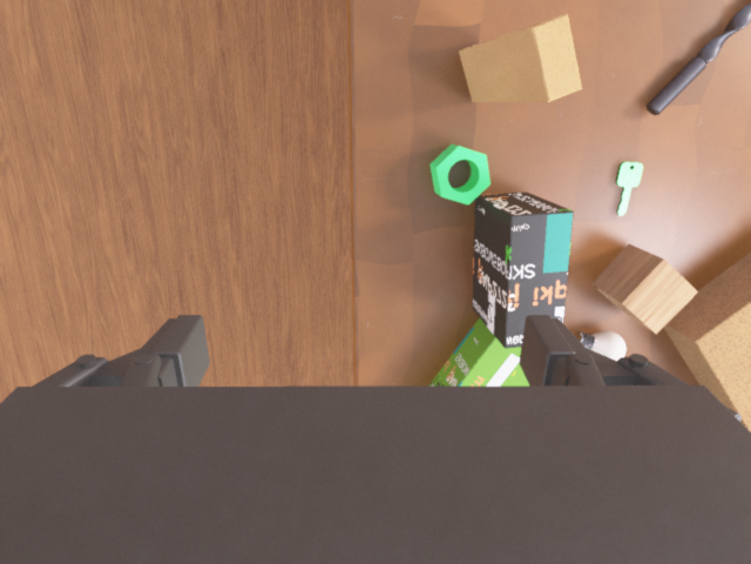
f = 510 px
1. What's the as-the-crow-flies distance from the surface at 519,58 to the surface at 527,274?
about 140 mm
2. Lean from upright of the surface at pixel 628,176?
about 90°
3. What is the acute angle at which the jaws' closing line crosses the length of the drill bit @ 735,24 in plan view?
about 48°
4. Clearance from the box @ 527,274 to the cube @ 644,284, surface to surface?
about 65 mm
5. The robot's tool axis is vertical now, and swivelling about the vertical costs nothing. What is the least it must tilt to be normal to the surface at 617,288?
about 90°
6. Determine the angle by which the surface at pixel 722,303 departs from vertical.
about 0°
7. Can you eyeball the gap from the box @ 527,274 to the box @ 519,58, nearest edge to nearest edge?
about 71 mm
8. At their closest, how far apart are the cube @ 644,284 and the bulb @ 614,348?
about 19 mm
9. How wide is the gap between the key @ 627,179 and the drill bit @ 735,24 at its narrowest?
about 37 mm
